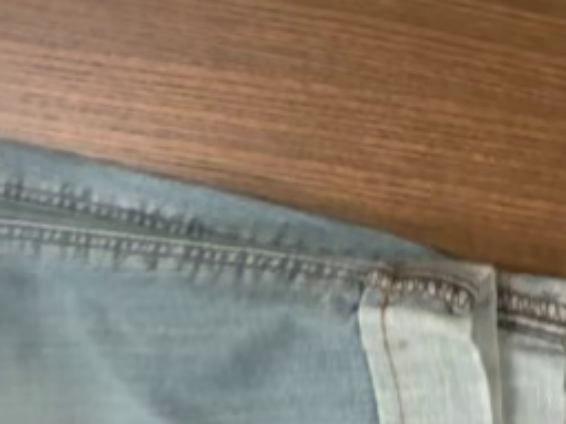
The distance between the lens and the point at (318, 376) is 238 mm.
A straight line from the point at (487, 258) to the point at (334, 398) would be 68 mm long.
The distance between the lens and the point at (278, 38) is 256 mm.
The scene depth at the point at (334, 398) is 236 mm.
